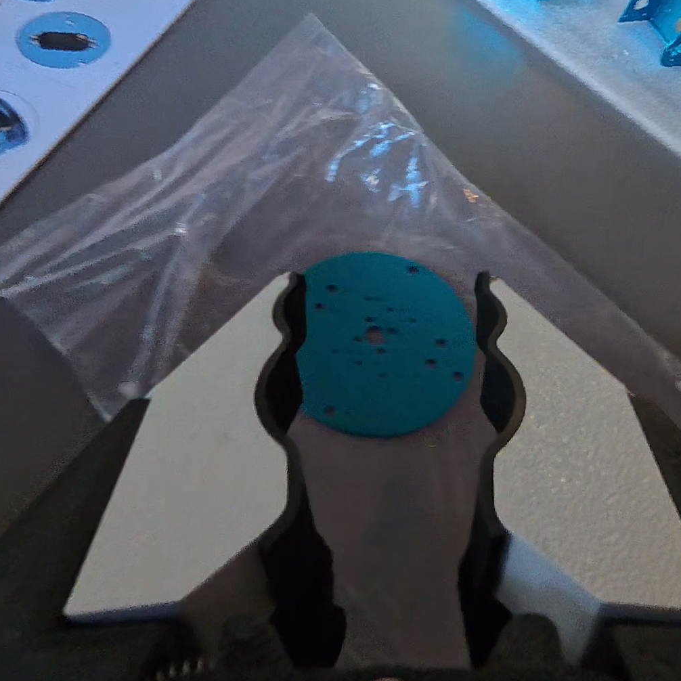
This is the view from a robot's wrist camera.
Could you estimate how far the white foam sheet @ column 557, row 41 is from the camera?

0.305 meters

Roughly how far is point column 122, row 338 from point column 508, row 573 in the actual scene?

0.172 meters

Please report the distance between the lens and point column 369, row 531.

0.180 meters

Tell me: point column 181, row 526 or point column 122, row 338, which is nearer the camera?

point column 181, row 526

Please determine whether point column 508, row 573 is closer to the camera than point column 329, row 331. (Y/N)

Y

Estimate depth: point column 130, row 460.

0.085 meters

how far is it the white foam sheet @ column 557, row 41 to point column 130, row 460

0.332 meters

